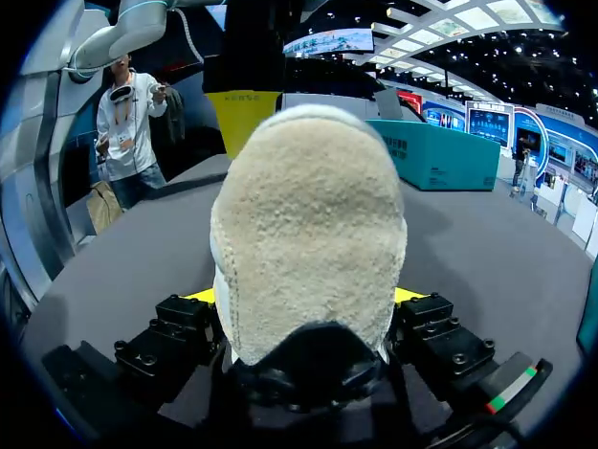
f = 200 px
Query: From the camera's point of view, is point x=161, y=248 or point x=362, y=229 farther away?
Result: Point x=161, y=248, by depth.
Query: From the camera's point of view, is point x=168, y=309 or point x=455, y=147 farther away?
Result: Point x=455, y=147, by depth.
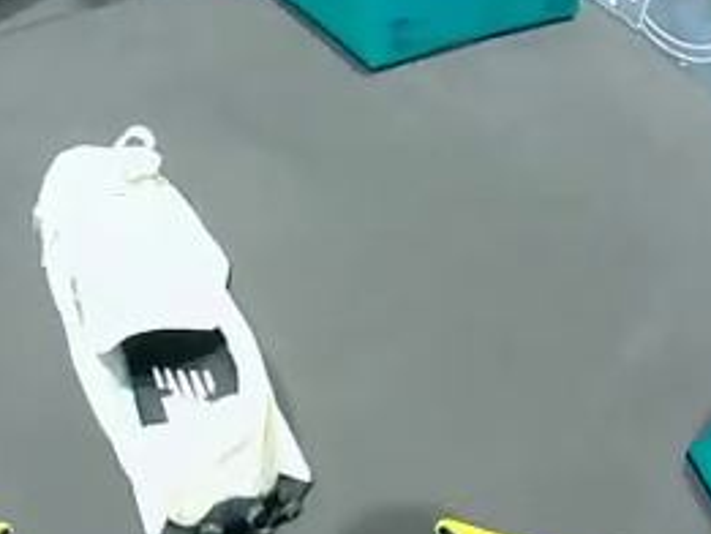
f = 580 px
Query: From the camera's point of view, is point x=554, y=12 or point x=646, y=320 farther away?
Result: Point x=554, y=12, by depth.
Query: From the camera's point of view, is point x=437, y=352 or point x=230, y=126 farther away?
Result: Point x=230, y=126, by depth.
